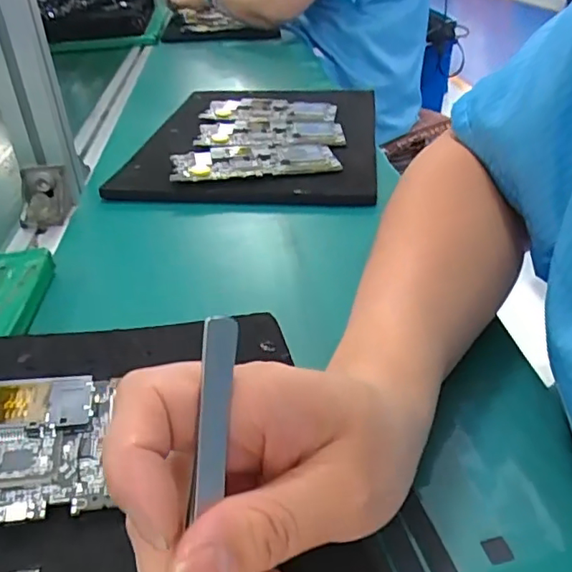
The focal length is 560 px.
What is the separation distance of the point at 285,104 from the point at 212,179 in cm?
23.1

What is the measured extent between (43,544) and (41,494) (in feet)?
0.06

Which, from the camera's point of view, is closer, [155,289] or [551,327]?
[551,327]

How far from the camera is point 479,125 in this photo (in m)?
0.32

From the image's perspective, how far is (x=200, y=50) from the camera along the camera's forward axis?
1.14 metres

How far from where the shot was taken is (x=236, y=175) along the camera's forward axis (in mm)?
512

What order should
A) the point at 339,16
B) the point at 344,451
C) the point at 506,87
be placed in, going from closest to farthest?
the point at 344,451 < the point at 506,87 < the point at 339,16

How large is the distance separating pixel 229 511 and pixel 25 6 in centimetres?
44.9

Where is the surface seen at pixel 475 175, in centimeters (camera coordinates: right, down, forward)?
(11.3, -6.6, 33.5)

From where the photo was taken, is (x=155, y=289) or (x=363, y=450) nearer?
(x=363, y=450)

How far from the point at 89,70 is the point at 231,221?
3.179 feet

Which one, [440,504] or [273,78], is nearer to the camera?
[440,504]

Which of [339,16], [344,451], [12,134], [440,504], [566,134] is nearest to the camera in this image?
[344,451]

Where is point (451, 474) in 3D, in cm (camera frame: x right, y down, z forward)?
(7.5, 8.5, 25.5)

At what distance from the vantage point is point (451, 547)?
228mm

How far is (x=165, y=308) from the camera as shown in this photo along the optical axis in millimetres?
497

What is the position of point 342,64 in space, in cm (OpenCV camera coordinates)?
(11.9, -46.2, 117.7)

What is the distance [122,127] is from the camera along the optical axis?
90.9 cm

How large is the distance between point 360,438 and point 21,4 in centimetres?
44.3

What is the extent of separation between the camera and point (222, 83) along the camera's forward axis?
1.06 metres

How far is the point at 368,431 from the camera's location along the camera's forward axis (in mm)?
180

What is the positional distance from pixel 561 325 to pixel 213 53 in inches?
41.04

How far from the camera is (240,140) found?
594mm
